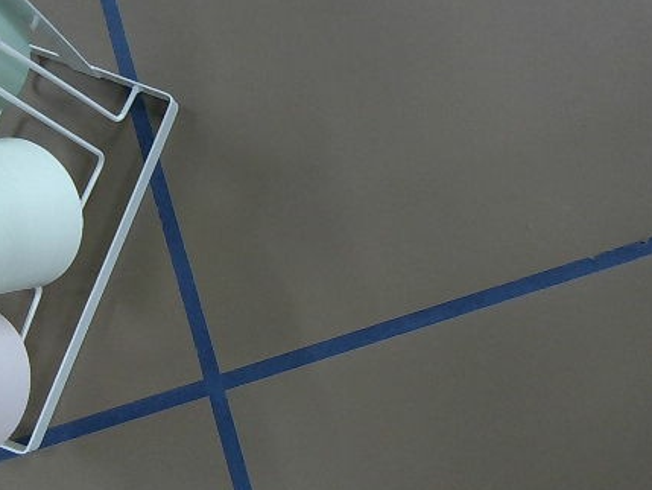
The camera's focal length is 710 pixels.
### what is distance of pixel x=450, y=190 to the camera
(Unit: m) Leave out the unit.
0.425

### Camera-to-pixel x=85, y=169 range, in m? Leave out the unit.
0.439

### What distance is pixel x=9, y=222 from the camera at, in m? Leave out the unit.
0.309

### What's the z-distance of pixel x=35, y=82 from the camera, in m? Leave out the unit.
0.450

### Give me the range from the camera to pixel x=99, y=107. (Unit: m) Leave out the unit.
0.412

